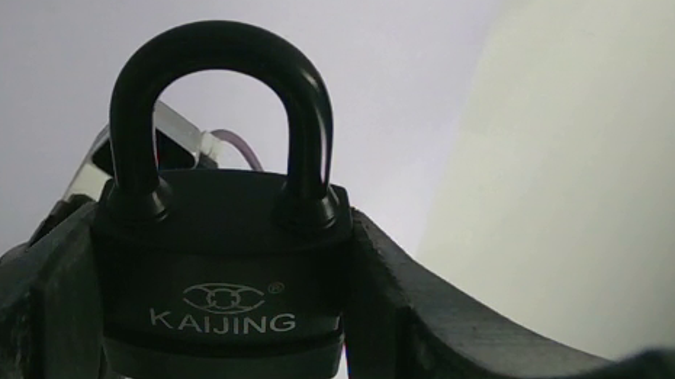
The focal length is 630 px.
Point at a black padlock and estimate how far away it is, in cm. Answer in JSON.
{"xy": [218, 241], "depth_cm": 12.3}
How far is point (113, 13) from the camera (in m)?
0.699
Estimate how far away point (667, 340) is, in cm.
132.8
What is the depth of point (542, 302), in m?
1.166
